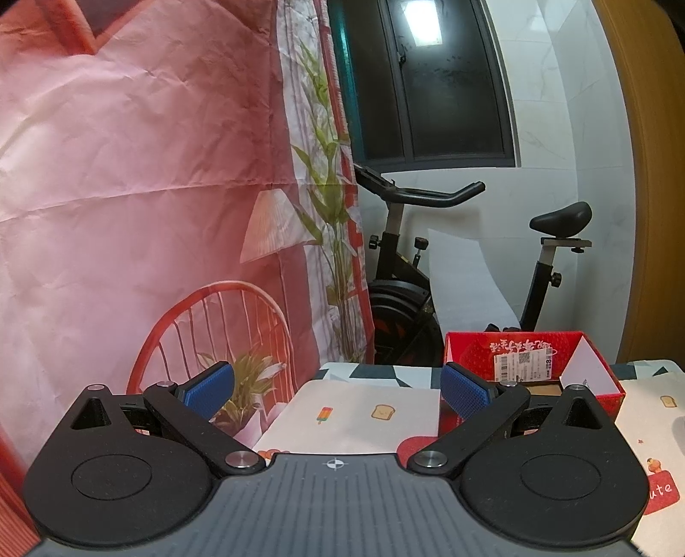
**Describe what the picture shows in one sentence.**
A black and grey gripper with blue pads faces a table holding an open red box, with a pink printed backdrop on the left and an exercise bike below a dark window behind.

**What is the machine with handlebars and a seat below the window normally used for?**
It is used for indoor cycling exercise.

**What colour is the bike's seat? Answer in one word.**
Black

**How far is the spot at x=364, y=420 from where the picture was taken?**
58.0 cm

